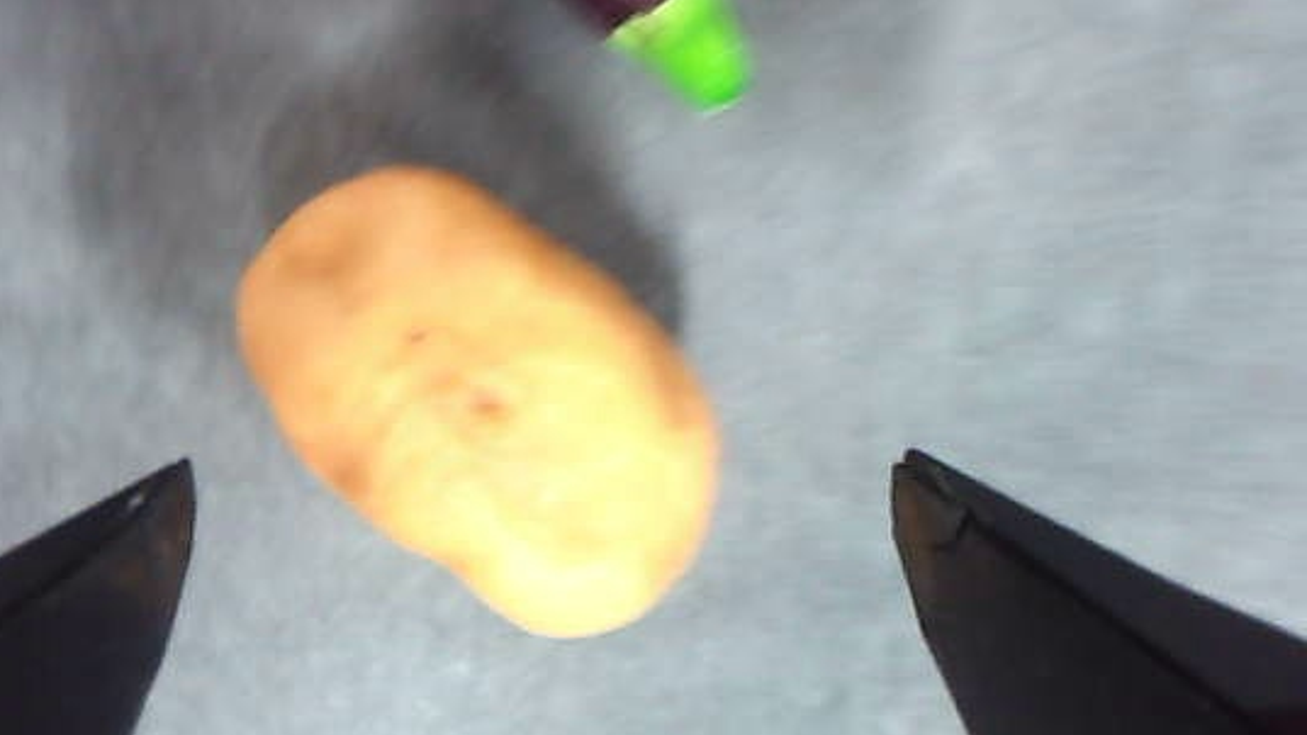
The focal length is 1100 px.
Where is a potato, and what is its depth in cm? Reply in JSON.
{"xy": [456, 371], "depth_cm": 17.8}
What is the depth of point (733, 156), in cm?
23.9
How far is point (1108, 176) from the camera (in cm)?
25.5
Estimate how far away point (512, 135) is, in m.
0.230
